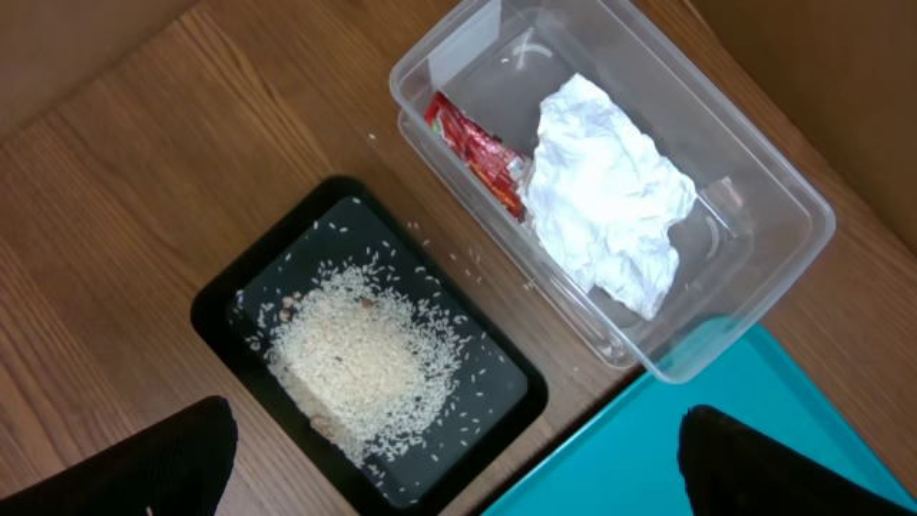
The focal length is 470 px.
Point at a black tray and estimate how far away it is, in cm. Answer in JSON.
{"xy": [502, 400], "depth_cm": 42.5}
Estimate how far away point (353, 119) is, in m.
0.448
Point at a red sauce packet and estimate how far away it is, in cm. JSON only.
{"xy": [495, 164], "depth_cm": 43.1}
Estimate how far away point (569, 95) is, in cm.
43.0
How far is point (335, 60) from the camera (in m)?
0.454
